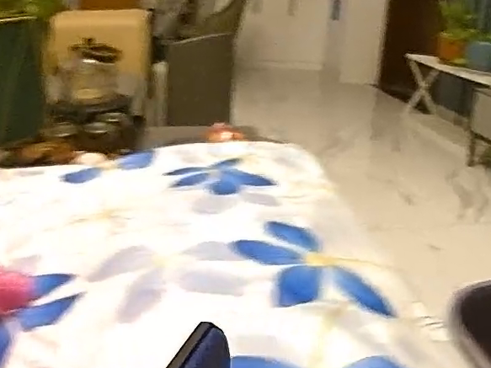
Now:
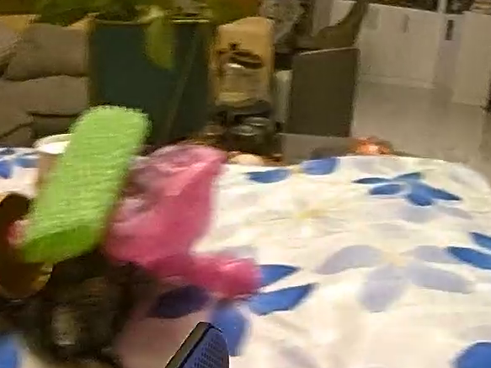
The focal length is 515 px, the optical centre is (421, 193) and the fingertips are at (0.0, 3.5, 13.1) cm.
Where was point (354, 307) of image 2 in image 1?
[108, 318]
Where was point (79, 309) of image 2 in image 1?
out of view
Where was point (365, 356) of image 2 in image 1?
out of view
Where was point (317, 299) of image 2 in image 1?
[78, 310]
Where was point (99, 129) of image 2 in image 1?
out of view
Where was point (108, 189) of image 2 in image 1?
out of view
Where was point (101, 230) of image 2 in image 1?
out of view
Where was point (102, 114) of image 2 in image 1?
out of view
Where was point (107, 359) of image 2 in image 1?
out of view
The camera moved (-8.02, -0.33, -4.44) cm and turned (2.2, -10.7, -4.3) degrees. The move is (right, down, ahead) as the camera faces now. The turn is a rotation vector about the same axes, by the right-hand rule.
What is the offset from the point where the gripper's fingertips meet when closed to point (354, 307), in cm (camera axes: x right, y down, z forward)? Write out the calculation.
Match in image 1: (108, 318)
Lens distortion: too large to triangulate
Estimated depth ≈ 28.7 cm
Right of the camera ≈ -3.8 cm
Down from the camera ≈ 6.5 cm
Offset = (right, down, depth) − fingertips = (-3.8, 6.5, 28.7) − (0.0, 3.5, 13.1) = (-3.8, 3.0, 15.6) cm
Would closing now pinch that exact spot? no
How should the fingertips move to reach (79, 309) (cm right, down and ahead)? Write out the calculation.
Match in image 1: out of view, so can't triangulate
Estimated depth ≈ 20.5 cm
Right of the camera ≈ -16.6 cm
Down from the camera ≈ 5.6 cm
Offset = (right, down, depth) − fingertips = (-16.6, 5.6, 20.5) − (0.0, 3.5, 13.1) = (-16.6, 2.1, 7.4) cm
Would closing now pinch that exact spot? no
